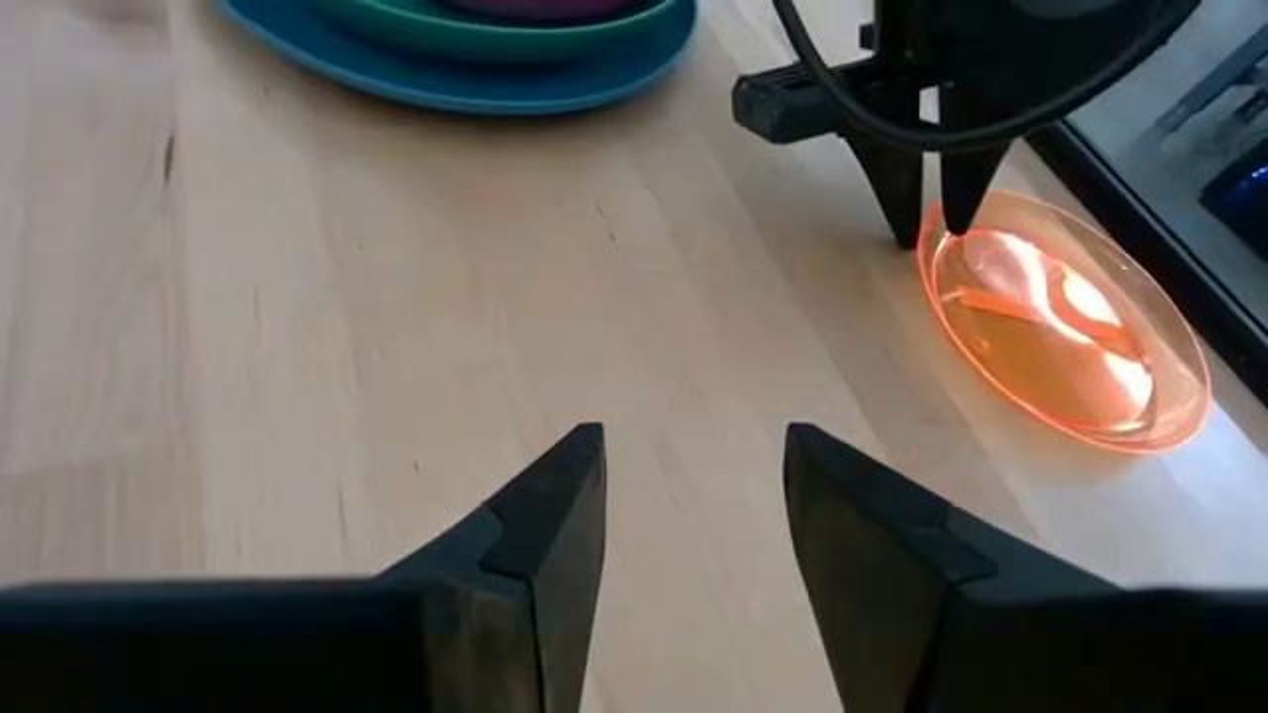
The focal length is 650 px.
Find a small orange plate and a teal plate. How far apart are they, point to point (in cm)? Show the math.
Small orange plate: pixel (1062, 323), depth ~ 32.4 cm
Teal plate: pixel (442, 30), depth ~ 26.6 cm
Offset in the image plane ~ 31.9 cm
Depth offset = 32.4 - 26.6 = 5.8 cm
Total distance = sqrt(offset in the image plane**2 + depth offset**2) = sqrt(31.9**2 + 5.8**2) = 32.4 cm
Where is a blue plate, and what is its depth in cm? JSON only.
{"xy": [417, 80], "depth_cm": 27.5}
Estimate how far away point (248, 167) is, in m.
0.248
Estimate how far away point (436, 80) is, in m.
0.278
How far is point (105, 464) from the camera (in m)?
0.181
